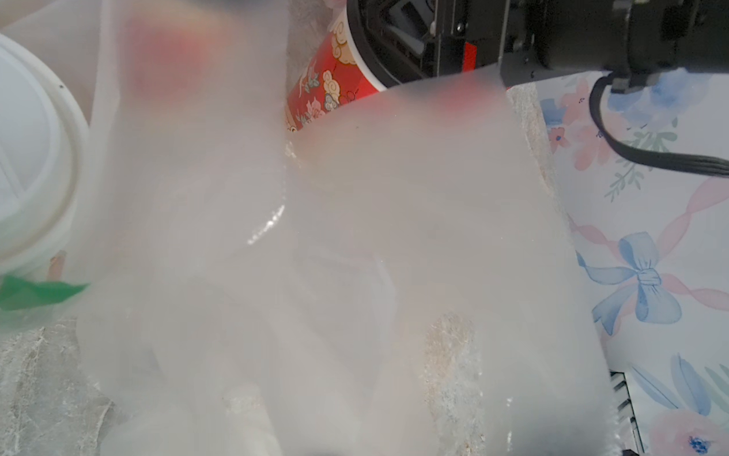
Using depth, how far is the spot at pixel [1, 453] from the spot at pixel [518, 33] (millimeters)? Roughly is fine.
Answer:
370
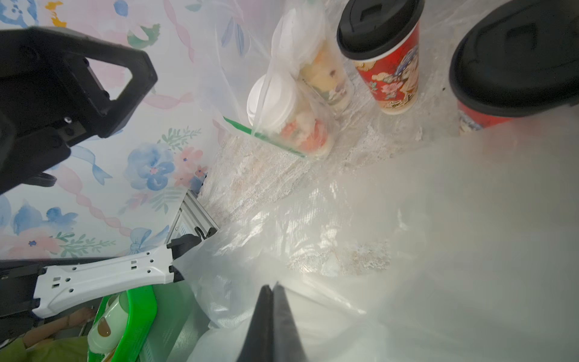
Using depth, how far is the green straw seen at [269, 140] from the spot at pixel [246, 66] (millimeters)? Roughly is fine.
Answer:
112
